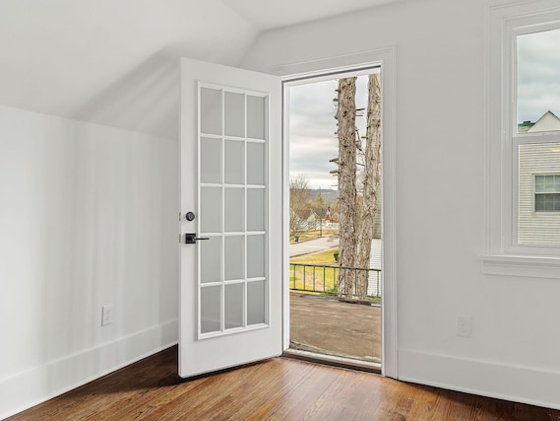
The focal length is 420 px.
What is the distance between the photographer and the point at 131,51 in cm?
246

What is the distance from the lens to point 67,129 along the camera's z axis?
2506 millimetres

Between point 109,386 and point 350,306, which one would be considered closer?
point 109,386

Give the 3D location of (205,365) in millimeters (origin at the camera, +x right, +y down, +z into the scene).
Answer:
(-476, 983, 2697)

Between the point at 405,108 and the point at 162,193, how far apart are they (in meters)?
1.83

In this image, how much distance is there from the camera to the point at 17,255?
225 centimetres

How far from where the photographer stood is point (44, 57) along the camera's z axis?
2.12 m

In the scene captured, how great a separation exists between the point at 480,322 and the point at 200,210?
1.83 m

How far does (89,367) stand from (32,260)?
30.3 inches

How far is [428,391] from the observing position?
249 cm

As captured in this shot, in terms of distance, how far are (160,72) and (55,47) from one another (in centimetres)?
73

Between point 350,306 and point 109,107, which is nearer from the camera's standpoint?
point 109,107

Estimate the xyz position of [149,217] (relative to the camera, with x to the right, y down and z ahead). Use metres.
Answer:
(-0.95, 0.05, 3.09)

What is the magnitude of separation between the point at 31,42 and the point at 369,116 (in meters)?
4.03

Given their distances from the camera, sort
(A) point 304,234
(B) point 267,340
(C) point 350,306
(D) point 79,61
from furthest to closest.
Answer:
1. (A) point 304,234
2. (C) point 350,306
3. (B) point 267,340
4. (D) point 79,61

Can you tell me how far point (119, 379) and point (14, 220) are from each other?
1.15 meters

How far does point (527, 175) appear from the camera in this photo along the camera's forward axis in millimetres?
2447

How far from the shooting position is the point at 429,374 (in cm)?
259

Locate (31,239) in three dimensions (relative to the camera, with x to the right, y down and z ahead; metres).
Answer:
(-1.36, 0.16, 2.33)

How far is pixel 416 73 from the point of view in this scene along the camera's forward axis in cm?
265

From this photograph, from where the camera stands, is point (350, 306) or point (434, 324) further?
point (350, 306)

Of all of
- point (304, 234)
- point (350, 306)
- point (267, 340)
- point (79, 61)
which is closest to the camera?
point (79, 61)

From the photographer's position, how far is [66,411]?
223 centimetres
